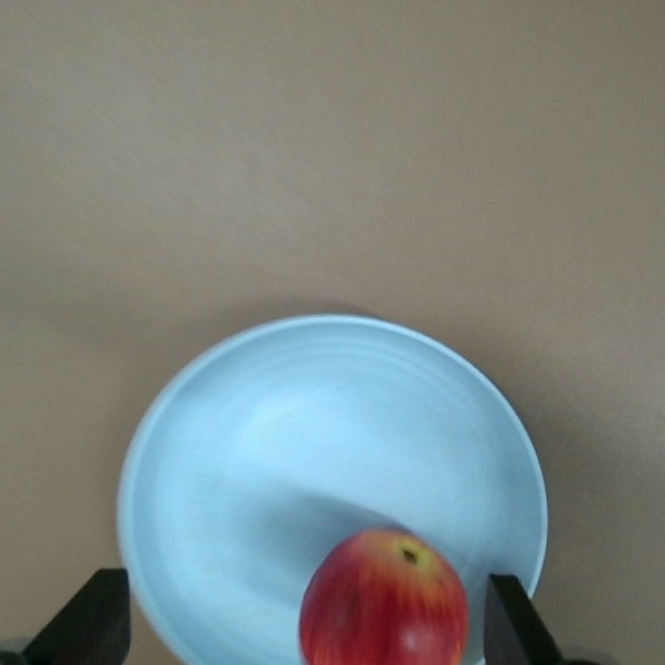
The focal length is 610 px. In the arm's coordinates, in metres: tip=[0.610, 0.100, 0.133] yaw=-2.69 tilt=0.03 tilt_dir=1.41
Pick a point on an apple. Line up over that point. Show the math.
Apple: at (385, 617)
Going straight down, the gripper lands at: (330, 475)
Gap right in the image ≈ 0.024 m
Gap up in the image ≈ -0.045 m
Image right, in the arm's axes = (cos(yaw), sin(yaw)) = (cos(-2.69), sin(-2.69)) = (-0.900, -0.436)
Image up, in the arm's axes = (-sin(yaw), cos(yaw)) = (0.436, -0.900)
Move = gap right × image right + gap up × image up = 0.024 × (-0.900, -0.436) + (-0.045) × (0.436, -0.900) = (-0.041, 0.030) m
New position = tip + move = (0.610, 0.100) + (-0.041, 0.030) = (0.569, 0.130) m
Length of the move = √((-0.041)² + 0.030²) = 0.051 m
Lined up before the move (within 0.02 m)? 0.051 ≥ 0.02, so no
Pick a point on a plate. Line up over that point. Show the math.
Plate: at (263, 453)
Going straight down, the gripper lands at: (330, 475)
Gap right in the image ≈ -0.032 m
Gap up in the image ≈ 0.011 m
Image right, in the arm's axes = (cos(yaw), sin(yaw)) = (cos(-2.69), sin(-2.69)) = (-0.900, -0.436)
Image up, in the arm's axes = (-sin(yaw), cos(yaw)) = (0.436, -0.900)
Move = gap right × image right + gap up × image up = -0.032 × (-0.900, -0.436) + 0.011 × (0.436, -0.900) = (0.034, 0.004) m
New position = tip + move = (0.610, 0.100) + (0.034, 0.004) = (0.644, 0.104) m
Length of the move = √(0.034² + 0.004²) = 0.034 m
Lined up before the move (within 0.02 m)? 0.034 ≥ 0.02, so no
